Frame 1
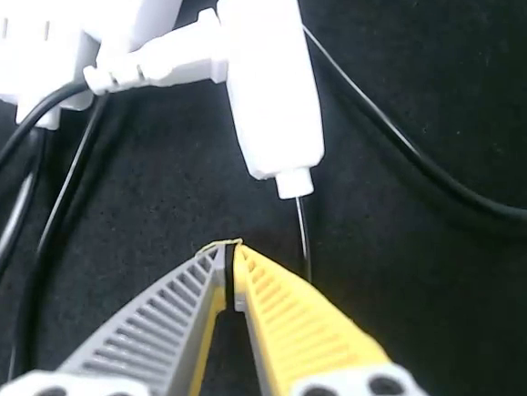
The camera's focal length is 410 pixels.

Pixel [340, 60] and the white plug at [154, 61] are 62 millimetres apart.
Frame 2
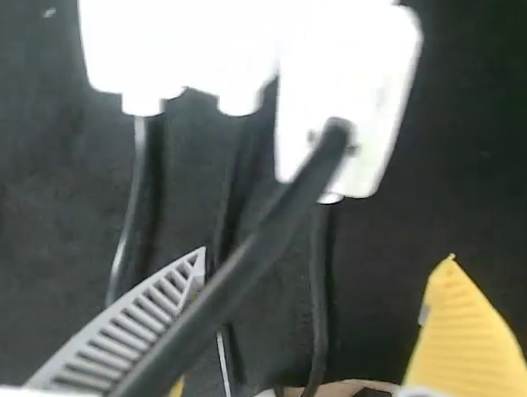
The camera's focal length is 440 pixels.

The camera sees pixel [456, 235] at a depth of 176 millimetres.
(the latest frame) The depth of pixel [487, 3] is 143 millimetres.
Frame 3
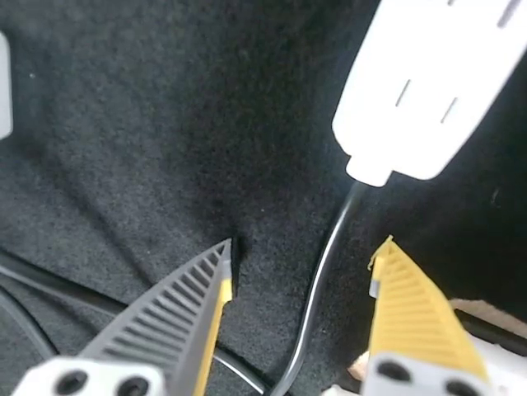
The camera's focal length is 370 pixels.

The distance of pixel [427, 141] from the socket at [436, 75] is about 15 millimetres.
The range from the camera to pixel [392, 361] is 82 millimetres.
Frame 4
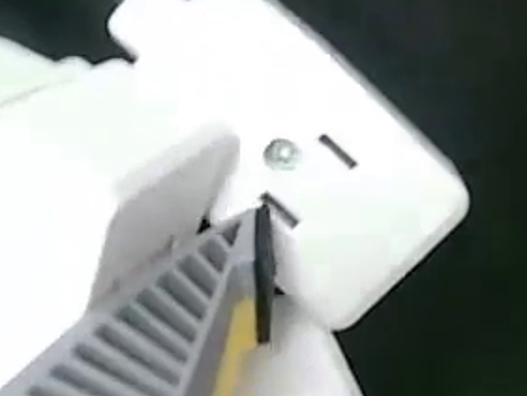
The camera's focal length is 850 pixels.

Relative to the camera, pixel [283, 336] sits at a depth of 129 millimetres.
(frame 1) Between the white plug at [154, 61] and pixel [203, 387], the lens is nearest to the white plug at [154, 61].
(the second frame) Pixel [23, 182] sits 157 millimetres from the camera.
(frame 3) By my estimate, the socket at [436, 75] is 78 millimetres from the camera.
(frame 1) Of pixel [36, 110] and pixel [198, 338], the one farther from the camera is pixel [36, 110].
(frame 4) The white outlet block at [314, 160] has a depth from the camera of 121 millimetres.
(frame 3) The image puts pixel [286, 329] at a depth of 144 millimetres.
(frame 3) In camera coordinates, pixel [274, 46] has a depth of 102 millimetres.
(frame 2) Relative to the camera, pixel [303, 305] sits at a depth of 186 millimetres.
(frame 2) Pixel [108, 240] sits 168 millimetres from the camera.
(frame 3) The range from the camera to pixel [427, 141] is 86 millimetres.
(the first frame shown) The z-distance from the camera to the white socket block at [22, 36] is 114 millimetres.
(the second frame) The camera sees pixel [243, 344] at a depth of 193 millimetres.
